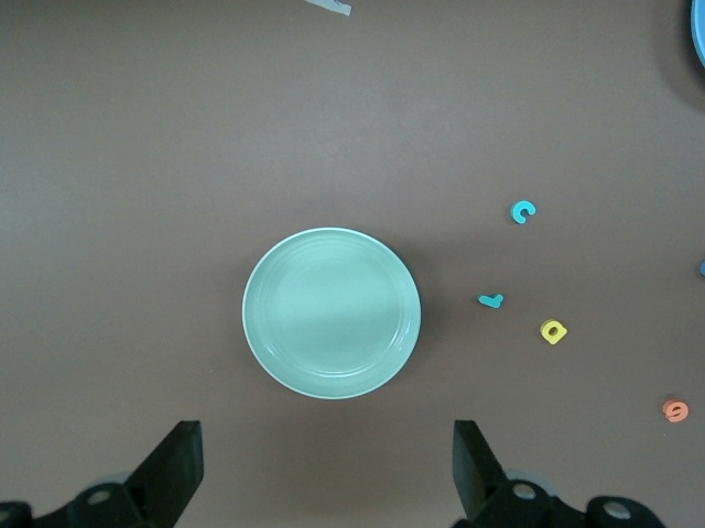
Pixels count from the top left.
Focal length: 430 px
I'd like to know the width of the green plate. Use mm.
About 197 millimeters, judging by the image.
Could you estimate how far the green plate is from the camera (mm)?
Roughly 493 millimeters.
